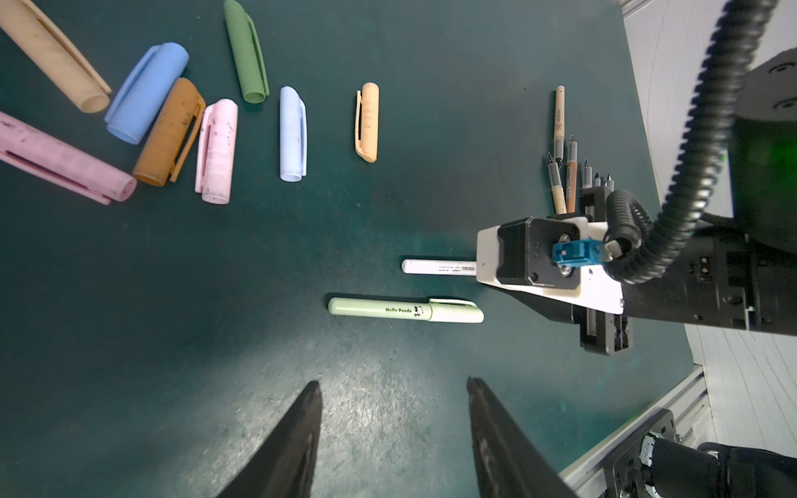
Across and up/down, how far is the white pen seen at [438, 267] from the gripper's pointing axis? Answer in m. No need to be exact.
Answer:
Right: 0.04 metres / down: 0.03 metres
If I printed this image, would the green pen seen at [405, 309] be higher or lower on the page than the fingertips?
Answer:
Higher
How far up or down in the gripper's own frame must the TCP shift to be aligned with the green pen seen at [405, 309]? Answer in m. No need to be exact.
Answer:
Down: 0.05 metres
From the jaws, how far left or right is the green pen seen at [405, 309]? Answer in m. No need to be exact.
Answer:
Right: 0.01 metres
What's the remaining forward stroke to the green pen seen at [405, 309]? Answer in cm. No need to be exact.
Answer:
10 centimetres
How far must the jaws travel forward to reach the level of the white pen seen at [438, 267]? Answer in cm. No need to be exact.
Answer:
13 centimetres
